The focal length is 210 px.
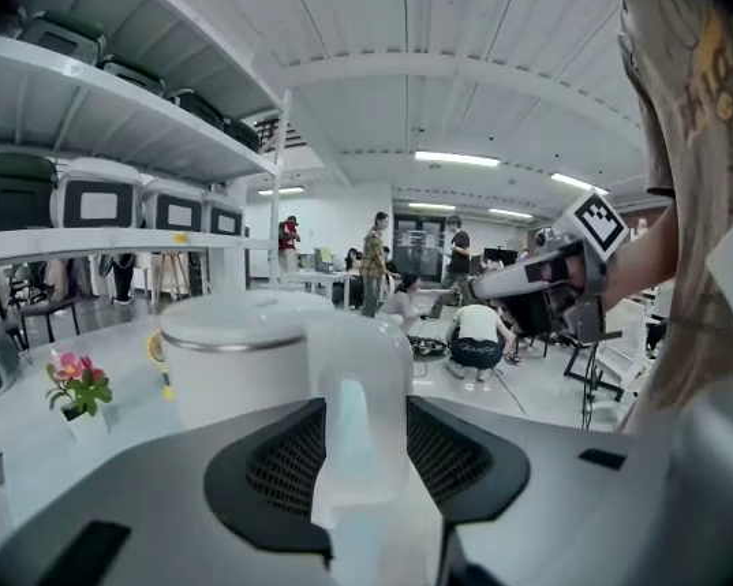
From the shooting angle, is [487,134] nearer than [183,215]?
No

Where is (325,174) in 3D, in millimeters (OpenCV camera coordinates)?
(-856, -2488, 3919)

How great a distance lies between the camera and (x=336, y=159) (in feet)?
10.55

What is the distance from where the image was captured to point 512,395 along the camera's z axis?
4.588 feet

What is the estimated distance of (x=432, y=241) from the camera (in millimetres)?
4917

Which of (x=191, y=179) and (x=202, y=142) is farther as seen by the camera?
(x=191, y=179)

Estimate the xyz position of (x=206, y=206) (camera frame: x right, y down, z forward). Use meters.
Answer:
(-0.799, -0.433, 0.837)

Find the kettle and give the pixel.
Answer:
[236,355]

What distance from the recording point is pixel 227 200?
0.96 metres

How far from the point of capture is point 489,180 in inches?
139.27

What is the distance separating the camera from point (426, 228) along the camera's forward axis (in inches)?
191.90

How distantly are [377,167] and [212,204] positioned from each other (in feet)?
11.91

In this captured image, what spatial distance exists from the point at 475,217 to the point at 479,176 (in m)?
1.35

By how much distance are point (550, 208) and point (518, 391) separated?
17.132ft

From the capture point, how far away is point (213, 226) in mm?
896

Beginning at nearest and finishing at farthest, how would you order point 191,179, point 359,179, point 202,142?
point 202,142 → point 191,179 → point 359,179

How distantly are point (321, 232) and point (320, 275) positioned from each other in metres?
2.65

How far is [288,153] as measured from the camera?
3.51m
